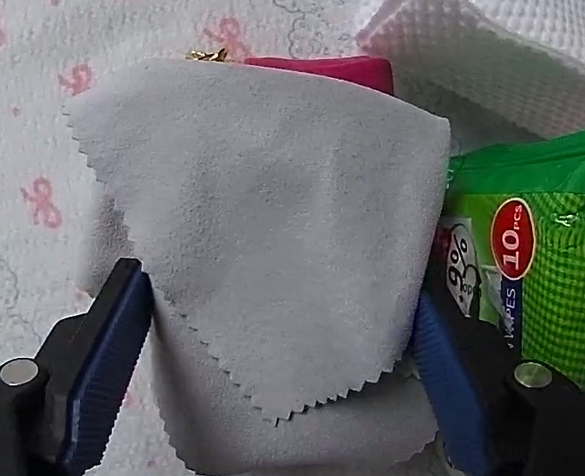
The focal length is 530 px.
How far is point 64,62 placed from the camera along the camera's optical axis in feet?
0.48

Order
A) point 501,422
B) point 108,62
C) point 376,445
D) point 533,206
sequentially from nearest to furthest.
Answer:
point 501,422
point 533,206
point 376,445
point 108,62

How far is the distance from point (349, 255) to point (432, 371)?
1.11 inches

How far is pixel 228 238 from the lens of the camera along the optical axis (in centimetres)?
10.7

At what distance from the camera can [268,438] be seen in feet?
0.37

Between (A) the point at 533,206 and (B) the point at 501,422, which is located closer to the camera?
(B) the point at 501,422

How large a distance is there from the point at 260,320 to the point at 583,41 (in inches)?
5.29

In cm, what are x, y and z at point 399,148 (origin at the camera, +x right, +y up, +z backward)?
(2.2, 1.8, -10.5)

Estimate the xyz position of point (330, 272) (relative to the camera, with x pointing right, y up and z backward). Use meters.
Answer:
(0.008, -0.007, -0.105)

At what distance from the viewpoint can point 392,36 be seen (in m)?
0.12

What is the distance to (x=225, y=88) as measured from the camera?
10.5 centimetres

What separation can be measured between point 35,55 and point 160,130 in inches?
2.84

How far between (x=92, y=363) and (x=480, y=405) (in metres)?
0.06

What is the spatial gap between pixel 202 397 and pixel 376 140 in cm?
6.7

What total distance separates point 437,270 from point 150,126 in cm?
6.8

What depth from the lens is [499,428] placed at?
71mm

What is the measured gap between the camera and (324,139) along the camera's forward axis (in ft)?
0.34

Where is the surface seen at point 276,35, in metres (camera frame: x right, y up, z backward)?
(-0.005, 0.060, -0.149)

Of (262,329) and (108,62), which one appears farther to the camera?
(108,62)

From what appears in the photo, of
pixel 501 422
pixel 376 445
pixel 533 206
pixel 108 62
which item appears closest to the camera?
pixel 501 422

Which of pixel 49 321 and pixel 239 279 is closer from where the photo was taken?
pixel 239 279

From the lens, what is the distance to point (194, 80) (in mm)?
106

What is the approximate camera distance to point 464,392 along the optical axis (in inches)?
3.10
